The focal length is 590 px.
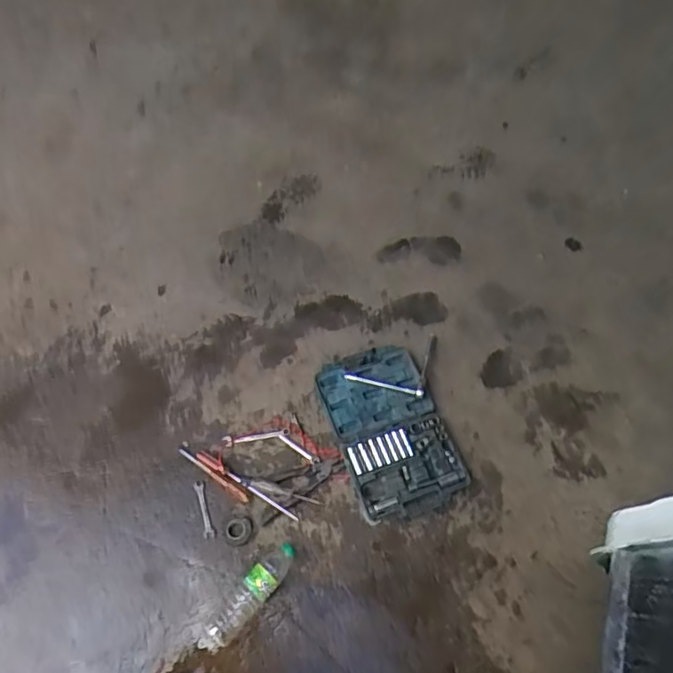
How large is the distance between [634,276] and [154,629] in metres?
1.374

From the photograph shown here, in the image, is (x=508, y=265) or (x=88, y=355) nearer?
(x=88, y=355)

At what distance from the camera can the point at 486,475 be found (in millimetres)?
1284

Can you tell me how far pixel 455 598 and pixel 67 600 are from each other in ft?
2.520

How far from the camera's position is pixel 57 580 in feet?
3.840

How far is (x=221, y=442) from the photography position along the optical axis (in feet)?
4.222

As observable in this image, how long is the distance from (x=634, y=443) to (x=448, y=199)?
80.4 cm

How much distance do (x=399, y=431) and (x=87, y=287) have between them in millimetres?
876

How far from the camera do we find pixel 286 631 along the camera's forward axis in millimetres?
1137

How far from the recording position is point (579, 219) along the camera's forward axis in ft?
5.116

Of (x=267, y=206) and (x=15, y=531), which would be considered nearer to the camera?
(x=15, y=531)

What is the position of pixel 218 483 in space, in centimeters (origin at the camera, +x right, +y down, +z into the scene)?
(-25.2, 31.5, 125.8)

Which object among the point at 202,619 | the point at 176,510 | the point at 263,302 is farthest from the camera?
the point at 263,302

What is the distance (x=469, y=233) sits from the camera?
5.126 feet

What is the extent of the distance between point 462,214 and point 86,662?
4.570 ft

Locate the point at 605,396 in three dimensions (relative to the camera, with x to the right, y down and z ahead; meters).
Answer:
(0.619, 0.138, 1.356)

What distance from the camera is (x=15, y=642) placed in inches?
43.82

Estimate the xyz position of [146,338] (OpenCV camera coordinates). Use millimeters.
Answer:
(-452, 5, 1395)

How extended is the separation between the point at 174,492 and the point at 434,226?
3.244 ft

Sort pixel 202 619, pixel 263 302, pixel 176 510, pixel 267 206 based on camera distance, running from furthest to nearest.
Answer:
1. pixel 267 206
2. pixel 263 302
3. pixel 176 510
4. pixel 202 619

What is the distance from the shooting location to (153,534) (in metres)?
1.225

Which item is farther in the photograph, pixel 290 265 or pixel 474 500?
pixel 290 265

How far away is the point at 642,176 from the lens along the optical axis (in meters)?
1.653
